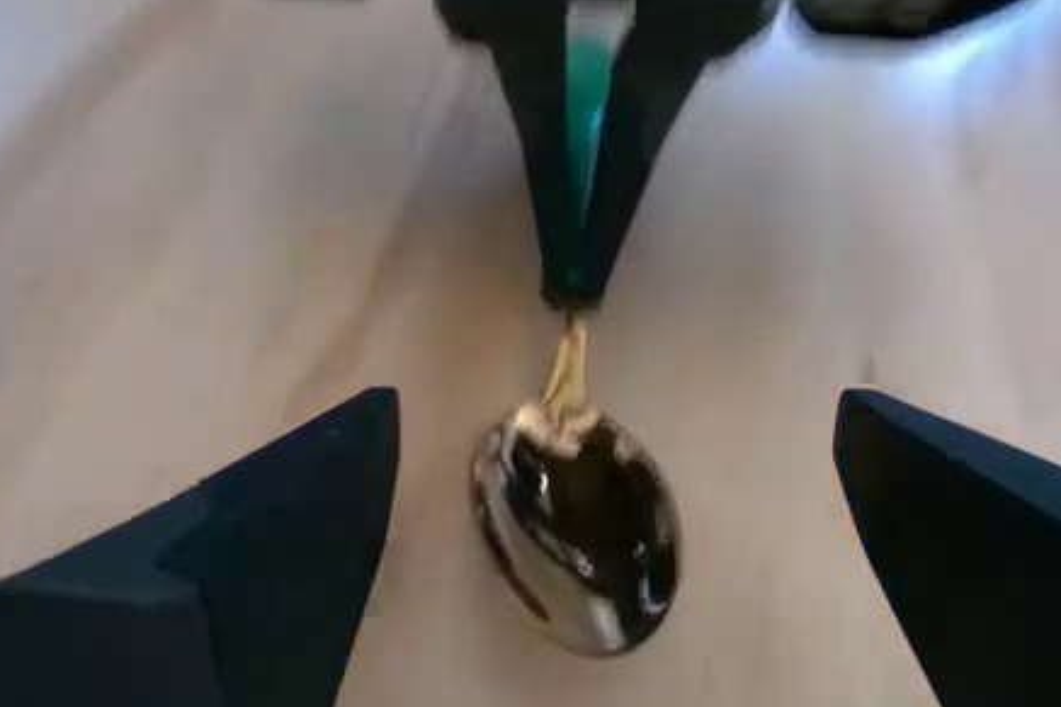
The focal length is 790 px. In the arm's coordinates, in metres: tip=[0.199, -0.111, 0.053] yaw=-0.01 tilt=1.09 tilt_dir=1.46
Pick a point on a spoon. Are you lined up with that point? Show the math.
Spoon: pixel (571, 494)
Where the gripper would land if it went straight down: (543, 536)
Error right in the image ≈ 0.005 m
Error up in the image ≈ 0.008 m
Image right, in the arm's axes = (cos(yaw), sin(yaw)) = (cos(-0.01), sin(-0.01)) = (1.000, -0.010)
Image up, in the arm's axes = (-sin(yaw), cos(yaw)) = (0.010, 1.000)
Move = error right × image right + error up × image up = 0.005 × (1.000, -0.010) + 0.008 × (0.010, 1.000) = (0.005, 0.008) m
Goal = tip + move = (0.199, -0.111) + (0.005, 0.008) = (0.204, -0.103) m
Distance to move = √(0.005² + 0.008²) = 0.009 m
Lined up (within 0.02 m)? 0.009 < 0.02, so yes
